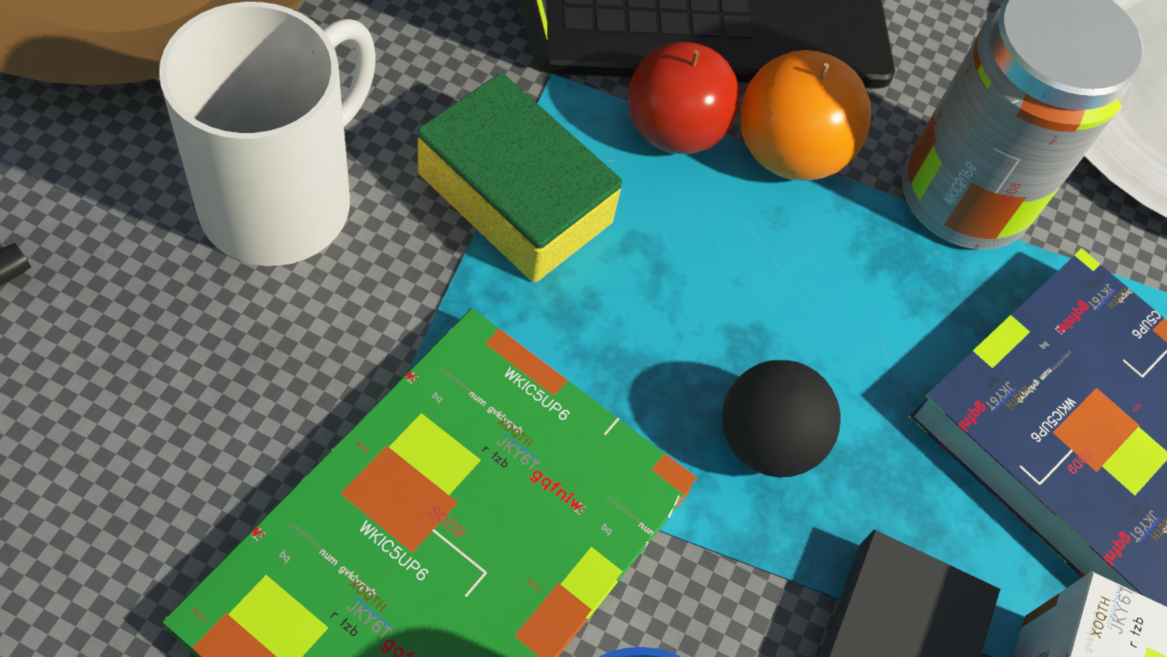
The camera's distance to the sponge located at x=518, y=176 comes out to 65 centimetres.
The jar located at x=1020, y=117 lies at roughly 61 centimetres from the camera.
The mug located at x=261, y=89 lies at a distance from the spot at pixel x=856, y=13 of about 36 centimetres.
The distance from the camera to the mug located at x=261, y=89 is 65 centimetres.
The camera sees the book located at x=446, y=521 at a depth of 58 centimetres.
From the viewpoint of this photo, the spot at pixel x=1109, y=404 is 64 centimetres away.
